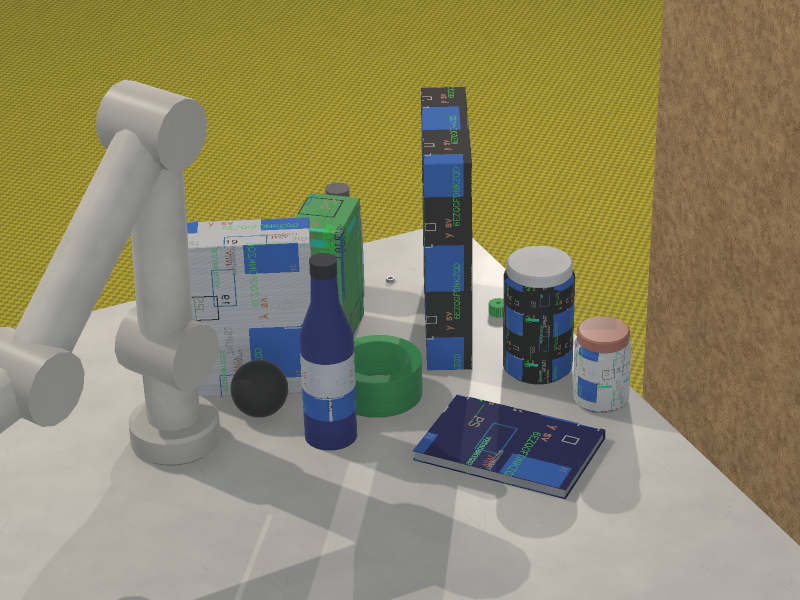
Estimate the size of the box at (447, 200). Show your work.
Real size ≈ 34.0 cm
Endpoints: (445, 87), (450, 369)
Size in the image = √((450 − 445)² + (369 − 87)²) = 282 px
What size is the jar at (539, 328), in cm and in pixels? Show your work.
Real size ≈ 16.3 cm
Endpoints: (539, 246), (539, 384)
Size in the image = 384 − 246 = 138 px
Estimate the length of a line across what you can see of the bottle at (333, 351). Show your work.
Real size ≈ 5.8 cm
Endpoints: (300, 353), (353, 350)
Size in the image = √((353 − 300)² + (353 − 350)²) = 53 px
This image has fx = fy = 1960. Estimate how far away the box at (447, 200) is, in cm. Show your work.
Depth = focal length × real size / size in the image = 1960 × 34.0 / 282 = 236.3 cm
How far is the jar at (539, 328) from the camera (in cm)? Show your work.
Depth = focal length × real size / size in the image = 1960 × 16.3 / 138 = 231.5 cm
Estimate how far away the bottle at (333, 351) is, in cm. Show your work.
Depth = focal length × real size / size in the image = 1960 × 5.8 / 53 = 214.5 cm
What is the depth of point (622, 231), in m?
4.203
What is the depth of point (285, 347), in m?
2.279
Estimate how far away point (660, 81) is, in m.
2.723
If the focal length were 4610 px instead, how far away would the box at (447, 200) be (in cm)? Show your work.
Depth = focal length × real size / size in the image = 4610 × 34.0 / 282 = 555.8 cm
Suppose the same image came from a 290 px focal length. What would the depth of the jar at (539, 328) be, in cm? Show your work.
Depth = focal length × real size / size in the image = 290 × 16.3 / 138 = 34.3 cm
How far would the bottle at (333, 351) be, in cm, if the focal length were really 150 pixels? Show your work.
Depth = focal length × real size / size in the image = 150 × 5.8 / 53 = 16.4 cm
